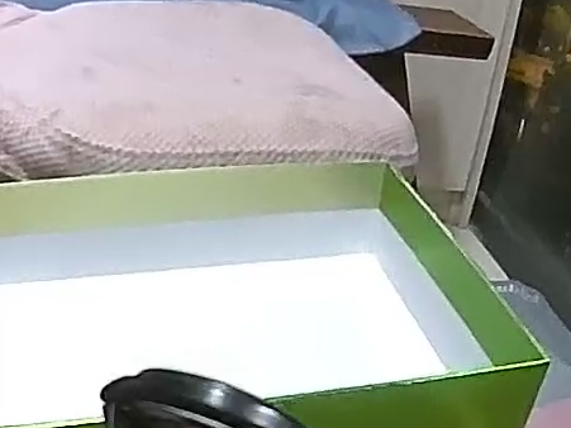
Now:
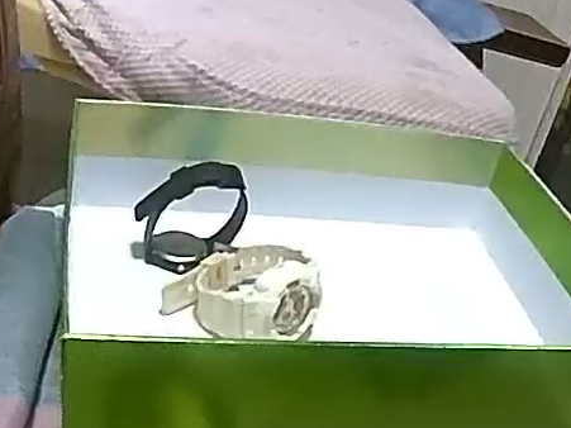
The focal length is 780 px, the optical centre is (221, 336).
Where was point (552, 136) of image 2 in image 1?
[504, 124]
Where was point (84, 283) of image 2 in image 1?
out of view
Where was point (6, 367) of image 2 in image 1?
out of view
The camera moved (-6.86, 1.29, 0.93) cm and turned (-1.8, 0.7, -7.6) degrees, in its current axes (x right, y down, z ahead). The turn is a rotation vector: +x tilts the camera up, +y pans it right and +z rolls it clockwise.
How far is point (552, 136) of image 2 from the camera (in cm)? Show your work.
Match in image 1: (504, 124)
Lens distortion: too large to triangulate
Depth by eye ≈ 133.1 cm
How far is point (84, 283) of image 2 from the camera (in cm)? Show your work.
Match in image 1: out of view, so can't triangulate
Depth by eye ≈ 40.8 cm
